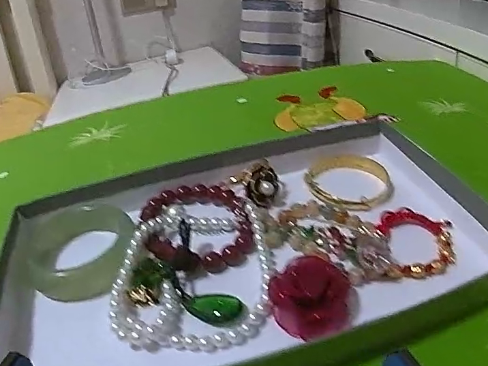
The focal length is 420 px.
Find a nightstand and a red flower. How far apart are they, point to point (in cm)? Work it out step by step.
Nightstand: at (141, 90), depth ≈ 102.7 cm
Red flower: at (311, 296), depth ≈ 19.4 cm
Offset in the image plane ≈ 46.5 cm
Depth offset = 102.7 - 19.4 = 83.3 cm
Distance = √(offset in the image plane² + depth offset²) = √(46.5² + 83.3²) = 95.4 cm
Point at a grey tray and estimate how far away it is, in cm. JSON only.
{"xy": [469, 213], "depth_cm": 22.9}
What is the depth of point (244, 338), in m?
0.206
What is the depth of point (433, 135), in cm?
34.3
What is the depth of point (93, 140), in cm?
43.2
